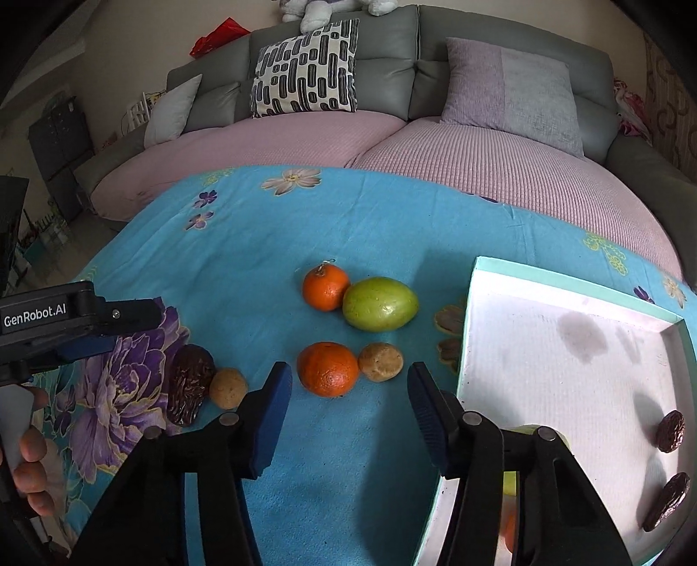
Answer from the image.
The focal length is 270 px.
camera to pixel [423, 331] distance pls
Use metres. Its depth is about 0.177 m.
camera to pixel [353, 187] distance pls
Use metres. Its depth is about 0.304 m.
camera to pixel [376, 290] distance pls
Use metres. Its depth is about 0.167 m.
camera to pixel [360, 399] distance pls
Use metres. Its depth is about 0.150 m.
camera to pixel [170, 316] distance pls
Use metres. Its depth is about 0.201 m.
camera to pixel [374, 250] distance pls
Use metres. Its depth is about 0.231 m.
